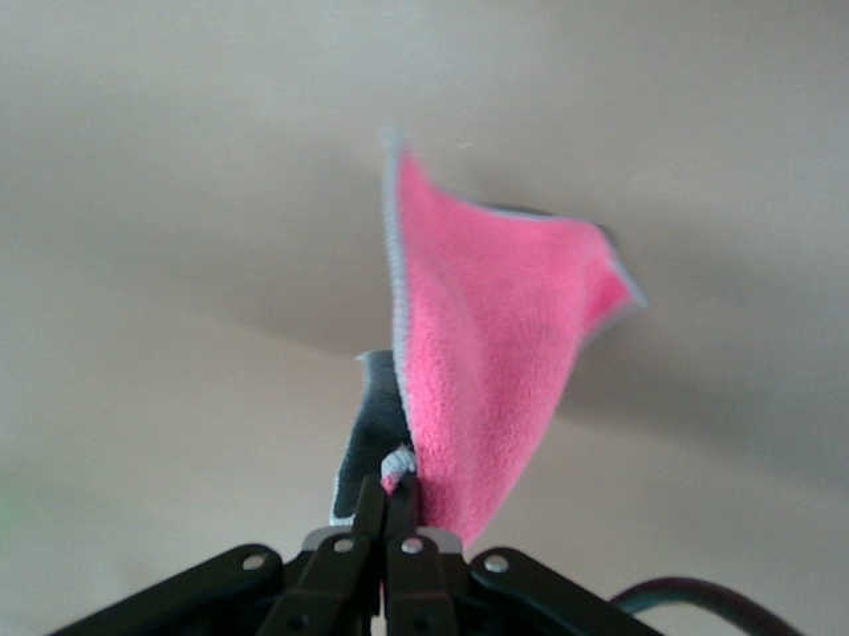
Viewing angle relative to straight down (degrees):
24 degrees
